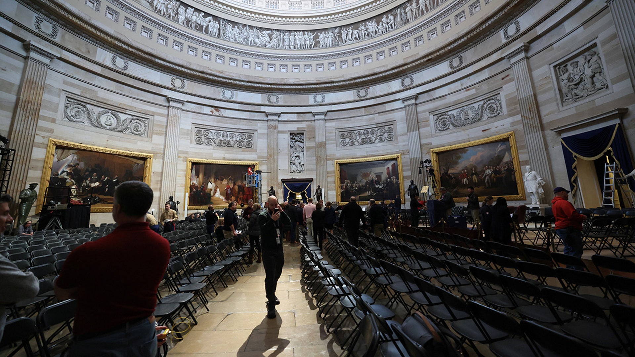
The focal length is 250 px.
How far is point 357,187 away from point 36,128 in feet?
55.5

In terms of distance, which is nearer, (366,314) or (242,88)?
(366,314)

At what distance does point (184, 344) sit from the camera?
3.02 m

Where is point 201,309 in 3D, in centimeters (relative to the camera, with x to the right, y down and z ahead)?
(-187, 212, 409)

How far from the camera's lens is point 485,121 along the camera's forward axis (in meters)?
13.8

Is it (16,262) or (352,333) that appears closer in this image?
(352,333)

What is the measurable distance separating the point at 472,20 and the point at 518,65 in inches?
176

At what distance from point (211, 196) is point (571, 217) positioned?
16804 mm

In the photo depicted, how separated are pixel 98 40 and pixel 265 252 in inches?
687

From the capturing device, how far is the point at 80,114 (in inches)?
515

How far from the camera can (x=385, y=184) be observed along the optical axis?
55.9 ft

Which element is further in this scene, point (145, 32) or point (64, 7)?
point (145, 32)

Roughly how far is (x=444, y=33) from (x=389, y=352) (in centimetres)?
1903

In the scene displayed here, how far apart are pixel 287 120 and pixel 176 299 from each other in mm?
17069

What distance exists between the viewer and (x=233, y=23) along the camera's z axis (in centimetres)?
1978

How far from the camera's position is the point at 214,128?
698 inches

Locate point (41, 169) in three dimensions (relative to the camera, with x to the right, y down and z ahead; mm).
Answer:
(-12416, -395, 11422)

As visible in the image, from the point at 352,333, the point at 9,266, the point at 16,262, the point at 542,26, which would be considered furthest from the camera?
the point at 542,26

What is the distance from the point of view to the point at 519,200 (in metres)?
11.8

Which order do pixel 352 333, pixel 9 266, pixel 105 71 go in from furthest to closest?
pixel 105 71 → pixel 352 333 → pixel 9 266

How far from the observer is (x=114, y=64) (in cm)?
1451

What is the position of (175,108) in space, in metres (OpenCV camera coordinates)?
(-9.26, -4.57, 16.48)

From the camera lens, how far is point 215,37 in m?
19.0
